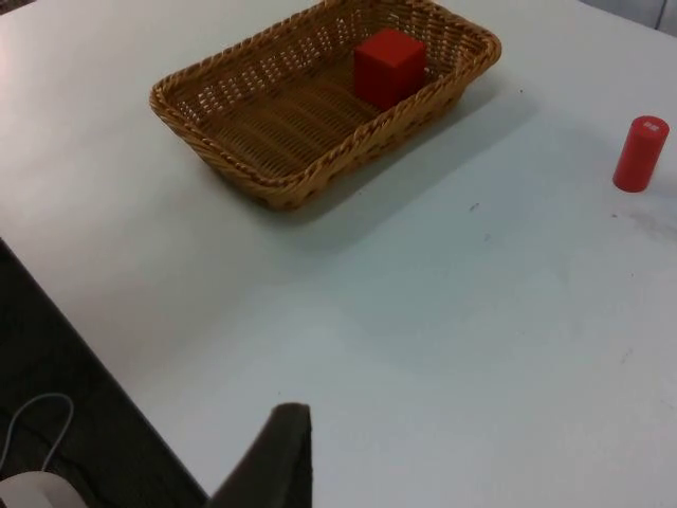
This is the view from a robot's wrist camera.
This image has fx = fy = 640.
Is the cylinder at <641, 155> nearer the camera than the spot at <500, 16>, or is it the reverse?
Answer: Going with the cylinder at <641, 155>.
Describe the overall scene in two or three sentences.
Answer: A pale tabletop holds a brown woven basket with a red cube inside it, and a red cylinder stands on the table to the right. A dark gripper part shows at the bottom edge, and a dark area with a thin light cable is visible at the lower left.
At what distance from the camera does the basket at <361, 137> appear?
Answer: The camera is 53.2 centimeters from the basket at <361, 137>.
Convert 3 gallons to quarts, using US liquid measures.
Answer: 12 quarts
Work out which of the cube at <389, 67> and the spot at <552, 491> is closer to the camera.
Answer: The spot at <552, 491>, I think.
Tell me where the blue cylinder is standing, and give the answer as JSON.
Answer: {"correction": "The cylinder is red, not blue.", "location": "on the tabletop, at the right side of the photo"}
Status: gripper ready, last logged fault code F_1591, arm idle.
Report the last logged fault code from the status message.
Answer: The last logged fault code is F_1591.
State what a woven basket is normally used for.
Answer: Holding or carrying items
